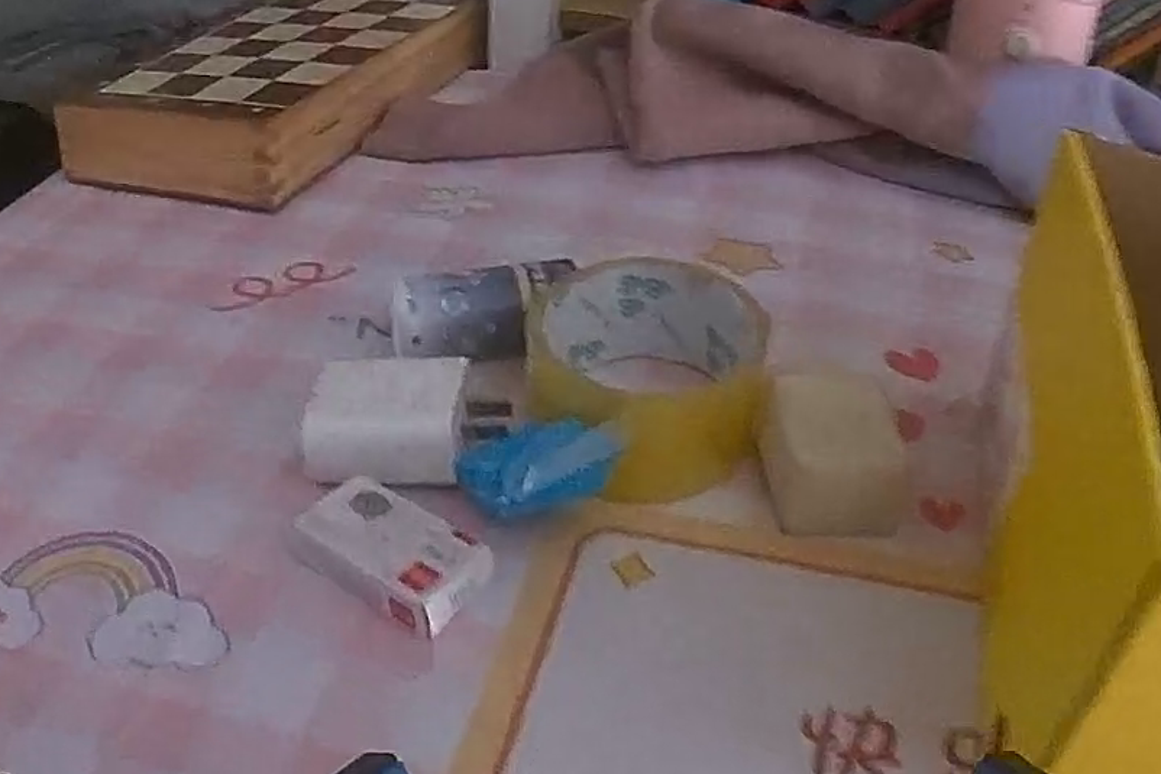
1. Imagine someone sliding the cream sponge block @ 837,456 over to the white block @ 384,420. Right or left, in the image?
A) left
B) right
A)
2. If the cream sponge block @ 837,456 marks the destination, how far should the small white-and-red box @ 391,557 travel left/right, up/down and forward/back as the camera sees it?
A) 14 centimeters right, 3 centimeters down, 3 centimeters forward
B) 14 centimeters right, 3 centimeters up, 3 centimeters forward
C) 14 centimeters left, 3 centimeters up, 3 centimeters forward
D) 14 centimeters left, 3 centimeters down, 3 centimeters forward
B)
3. Which vertical direction in the frame gets the small white-and-red box @ 391,557 over to the white block @ 384,420?
A) up
B) down
A)
4. If the robot picked up the small bottle, which way would it have to carry it in the image to reach the cream sponge block @ 837,456, down or up?
A) up
B) down
B)
